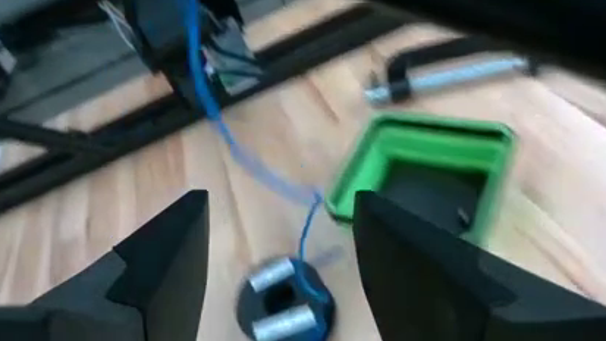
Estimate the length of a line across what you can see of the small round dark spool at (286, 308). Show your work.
True size ≈ 6.9 cm
Opposite edges: (247, 335), (324, 284)
Size in pixels = √((324 - 247)² + (335 - 284)²) = 92 px
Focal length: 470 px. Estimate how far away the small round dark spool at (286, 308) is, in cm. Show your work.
Depth = focal length × true size / size in pixels = 470 × 6.9 / 92 = 35.2 cm
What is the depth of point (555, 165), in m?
0.370
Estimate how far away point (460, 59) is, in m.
0.499
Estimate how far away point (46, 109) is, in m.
2.593
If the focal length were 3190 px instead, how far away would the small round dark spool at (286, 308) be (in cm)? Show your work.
Depth = focal length × true size / size in pixels = 3190 × 6.9 / 92 = 239.2 cm
